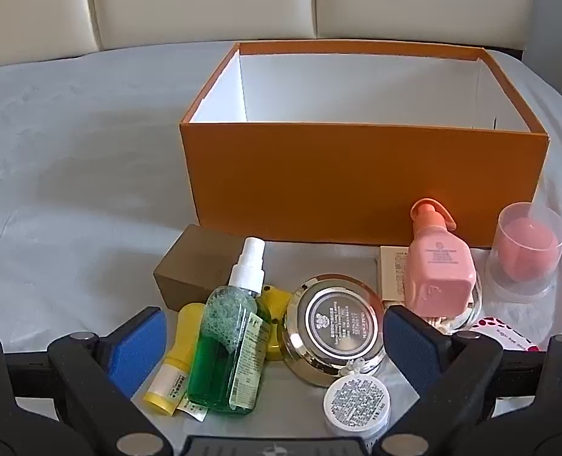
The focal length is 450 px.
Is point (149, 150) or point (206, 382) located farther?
point (149, 150)

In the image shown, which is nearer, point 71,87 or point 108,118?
point 108,118

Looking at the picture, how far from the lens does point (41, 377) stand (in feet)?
0.28

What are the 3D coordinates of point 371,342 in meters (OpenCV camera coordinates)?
(0.058, 0.074, 0.282)

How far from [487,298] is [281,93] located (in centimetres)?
33.7

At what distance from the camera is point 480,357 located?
87mm

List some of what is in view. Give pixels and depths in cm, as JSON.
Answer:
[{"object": "open box", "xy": [363, 178], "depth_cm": 34.4}]

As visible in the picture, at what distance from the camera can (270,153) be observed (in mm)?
342

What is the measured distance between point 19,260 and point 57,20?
26.95 inches

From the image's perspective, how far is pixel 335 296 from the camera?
0.30 m

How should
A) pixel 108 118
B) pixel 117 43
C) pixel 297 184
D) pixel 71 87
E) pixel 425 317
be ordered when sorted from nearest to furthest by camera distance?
pixel 425 317 → pixel 297 184 → pixel 108 118 → pixel 71 87 → pixel 117 43

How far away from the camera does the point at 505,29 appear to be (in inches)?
30.85

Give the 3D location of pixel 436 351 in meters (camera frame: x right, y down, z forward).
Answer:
(0.037, 0.030, 0.101)

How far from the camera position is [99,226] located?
426 mm

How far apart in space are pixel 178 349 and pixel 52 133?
46.4 cm

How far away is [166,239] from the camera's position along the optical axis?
40.9 cm

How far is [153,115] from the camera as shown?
620 mm

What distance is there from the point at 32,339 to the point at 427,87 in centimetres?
48.5
